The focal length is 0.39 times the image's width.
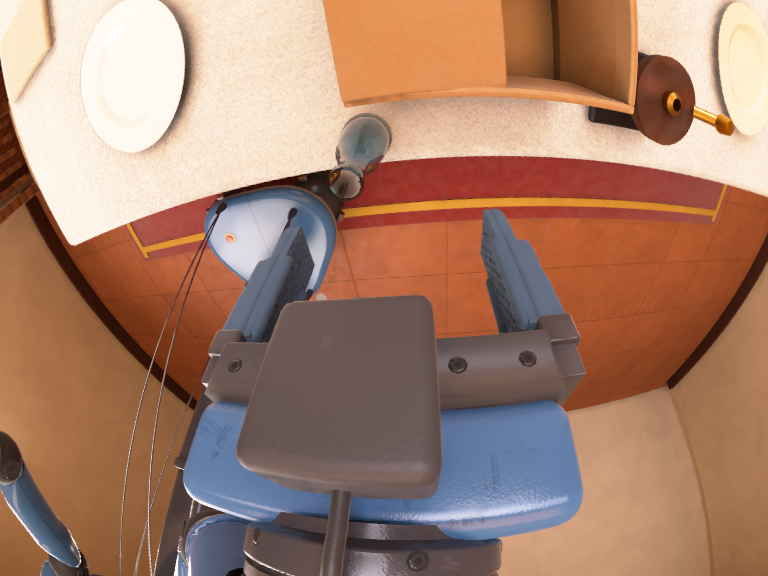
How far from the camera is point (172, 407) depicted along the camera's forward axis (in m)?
2.691

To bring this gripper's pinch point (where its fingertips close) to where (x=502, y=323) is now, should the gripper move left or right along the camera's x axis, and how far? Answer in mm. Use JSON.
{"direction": "right", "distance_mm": 44}

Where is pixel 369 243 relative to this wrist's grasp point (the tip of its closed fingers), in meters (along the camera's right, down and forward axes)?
(-0.072, -0.179, 1.204)

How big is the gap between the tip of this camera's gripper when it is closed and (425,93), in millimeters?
113

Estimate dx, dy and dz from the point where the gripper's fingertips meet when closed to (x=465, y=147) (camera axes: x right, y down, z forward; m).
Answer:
(0.101, -0.156, 0.189)

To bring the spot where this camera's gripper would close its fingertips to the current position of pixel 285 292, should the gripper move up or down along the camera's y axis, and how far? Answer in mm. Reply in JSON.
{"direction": "down", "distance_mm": 29}

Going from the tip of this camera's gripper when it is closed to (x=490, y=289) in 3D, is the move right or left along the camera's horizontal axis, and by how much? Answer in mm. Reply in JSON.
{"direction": "right", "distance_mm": 44}

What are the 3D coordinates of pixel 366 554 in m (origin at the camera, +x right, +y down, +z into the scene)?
(-0.003, 0.043, 0.034)

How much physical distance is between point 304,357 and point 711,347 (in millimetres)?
3909

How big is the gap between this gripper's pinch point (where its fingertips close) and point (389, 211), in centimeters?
109.6

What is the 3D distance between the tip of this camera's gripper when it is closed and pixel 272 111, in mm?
301

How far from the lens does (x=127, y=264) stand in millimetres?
1529

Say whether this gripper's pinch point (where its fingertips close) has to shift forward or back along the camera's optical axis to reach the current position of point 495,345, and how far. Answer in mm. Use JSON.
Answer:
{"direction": "back", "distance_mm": 86}

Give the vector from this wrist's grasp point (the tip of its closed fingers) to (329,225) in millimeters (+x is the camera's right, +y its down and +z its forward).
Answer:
(-193, -189, 840)

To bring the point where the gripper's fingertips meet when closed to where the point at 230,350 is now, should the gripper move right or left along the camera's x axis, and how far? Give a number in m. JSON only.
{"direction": "left", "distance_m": 0.051}

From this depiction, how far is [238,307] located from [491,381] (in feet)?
0.315

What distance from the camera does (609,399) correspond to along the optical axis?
2.527 metres

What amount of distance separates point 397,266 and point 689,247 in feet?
6.278

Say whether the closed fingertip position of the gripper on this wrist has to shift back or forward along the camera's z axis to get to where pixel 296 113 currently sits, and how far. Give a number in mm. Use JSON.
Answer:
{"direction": "forward", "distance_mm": 167}

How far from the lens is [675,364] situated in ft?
6.859
